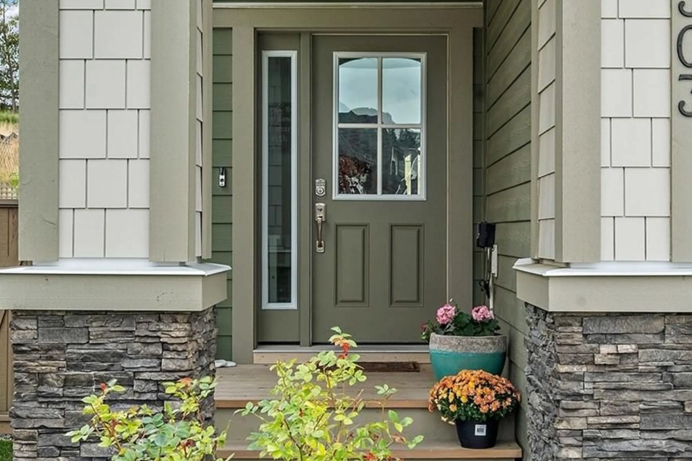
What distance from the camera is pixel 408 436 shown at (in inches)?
155

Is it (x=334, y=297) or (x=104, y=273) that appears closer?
(x=104, y=273)

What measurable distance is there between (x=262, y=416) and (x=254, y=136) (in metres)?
3.01

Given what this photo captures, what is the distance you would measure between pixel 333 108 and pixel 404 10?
2.40 ft

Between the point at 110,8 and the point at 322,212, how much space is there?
95.4 inches

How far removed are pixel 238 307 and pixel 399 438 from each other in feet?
10.6

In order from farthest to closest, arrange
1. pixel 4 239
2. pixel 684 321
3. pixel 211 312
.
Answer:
pixel 4 239 → pixel 211 312 → pixel 684 321

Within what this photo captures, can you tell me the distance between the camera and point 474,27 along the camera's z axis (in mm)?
4958

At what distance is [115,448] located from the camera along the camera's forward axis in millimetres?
2564

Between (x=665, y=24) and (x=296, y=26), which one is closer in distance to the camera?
(x=665, y=24)

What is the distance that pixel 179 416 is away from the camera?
289 centimetres

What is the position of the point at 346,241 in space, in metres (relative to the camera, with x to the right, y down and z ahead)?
(0.01, 0.07, 5.17)

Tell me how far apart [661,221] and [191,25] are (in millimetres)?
1742

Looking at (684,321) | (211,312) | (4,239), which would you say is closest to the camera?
(684,321)

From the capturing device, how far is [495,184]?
4539mm

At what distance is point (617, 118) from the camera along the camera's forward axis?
2792mm

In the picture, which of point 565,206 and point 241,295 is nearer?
point 565,206

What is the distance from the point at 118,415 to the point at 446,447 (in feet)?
6.63

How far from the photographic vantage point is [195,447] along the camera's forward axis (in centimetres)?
212

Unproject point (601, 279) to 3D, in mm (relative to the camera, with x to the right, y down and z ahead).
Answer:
(842, 163, 2747)

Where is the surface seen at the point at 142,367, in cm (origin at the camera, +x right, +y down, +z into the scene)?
(-68, 46, 290)

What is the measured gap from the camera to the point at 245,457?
373 cm

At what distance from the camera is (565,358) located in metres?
2.78
